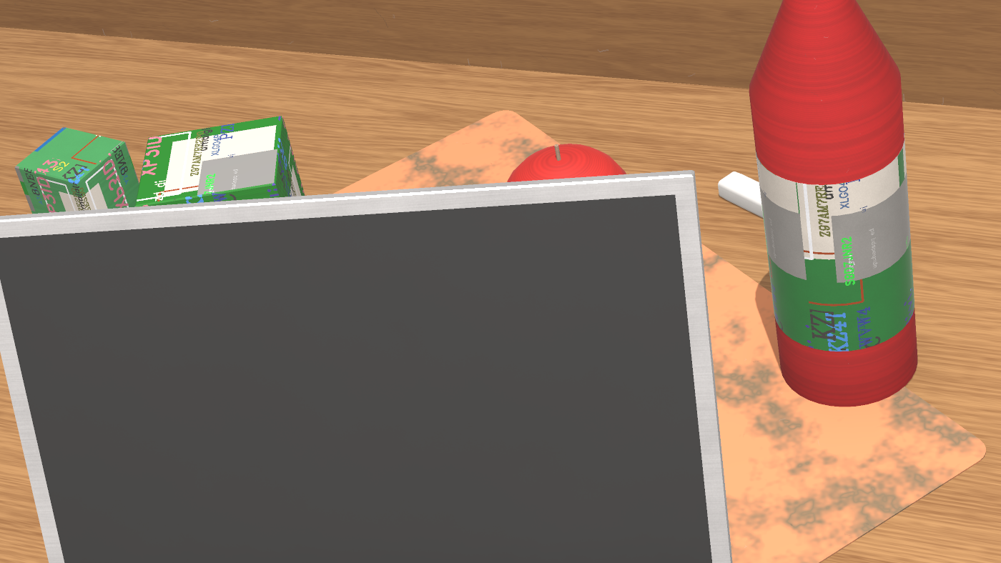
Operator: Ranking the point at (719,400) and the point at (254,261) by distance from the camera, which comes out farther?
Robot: the point at (719,400)
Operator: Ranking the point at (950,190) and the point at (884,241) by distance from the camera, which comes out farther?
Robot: the point at (950,190)
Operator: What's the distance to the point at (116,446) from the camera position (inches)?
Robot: 40.6 inches
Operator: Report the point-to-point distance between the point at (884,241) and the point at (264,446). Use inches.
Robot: 13.1 inches
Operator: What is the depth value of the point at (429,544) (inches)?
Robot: 40.2 inches
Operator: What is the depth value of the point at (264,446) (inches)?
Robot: 40.0 inches
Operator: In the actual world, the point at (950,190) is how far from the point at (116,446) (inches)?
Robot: 21.1 inches
